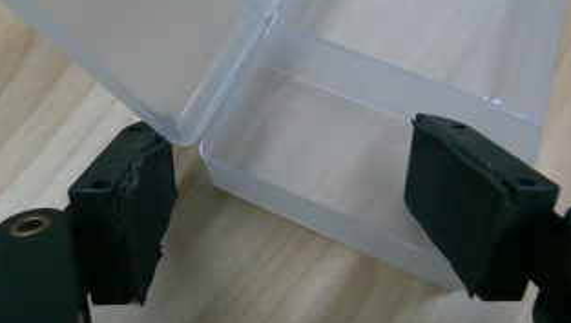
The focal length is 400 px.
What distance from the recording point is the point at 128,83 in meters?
0.072

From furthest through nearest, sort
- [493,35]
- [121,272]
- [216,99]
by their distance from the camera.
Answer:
[493,35] > [216,99] > [121,272]

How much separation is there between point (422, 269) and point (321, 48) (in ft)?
0.211

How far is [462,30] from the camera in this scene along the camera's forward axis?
0.434 ft

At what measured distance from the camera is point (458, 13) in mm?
135

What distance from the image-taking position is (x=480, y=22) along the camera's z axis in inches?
5.28

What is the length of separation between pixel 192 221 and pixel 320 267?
3.4 cm

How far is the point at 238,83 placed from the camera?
9.9 cm

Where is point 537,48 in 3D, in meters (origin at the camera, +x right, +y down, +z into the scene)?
(0.081, -0.036, 0.130)

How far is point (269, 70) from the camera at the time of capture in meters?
0.112

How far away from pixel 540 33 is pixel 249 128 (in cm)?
10.1

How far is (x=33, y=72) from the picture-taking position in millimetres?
115

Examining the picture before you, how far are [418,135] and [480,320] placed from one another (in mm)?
48

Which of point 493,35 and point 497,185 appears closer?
point 497,185

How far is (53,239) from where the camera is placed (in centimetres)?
5.9

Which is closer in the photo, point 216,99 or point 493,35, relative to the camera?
point 216,99

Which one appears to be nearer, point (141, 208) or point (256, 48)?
point (141, 208)

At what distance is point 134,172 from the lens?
0.070 meters

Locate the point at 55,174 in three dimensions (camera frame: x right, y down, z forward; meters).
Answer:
(-0.062, 0.003, 0.103)

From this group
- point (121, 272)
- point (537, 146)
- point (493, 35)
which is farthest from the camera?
point (493, 35)

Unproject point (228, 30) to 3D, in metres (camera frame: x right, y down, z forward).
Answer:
(-0.013, -0.031, 0.093)

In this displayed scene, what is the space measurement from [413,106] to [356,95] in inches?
0.61

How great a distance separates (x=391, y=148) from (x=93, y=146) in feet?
0.273
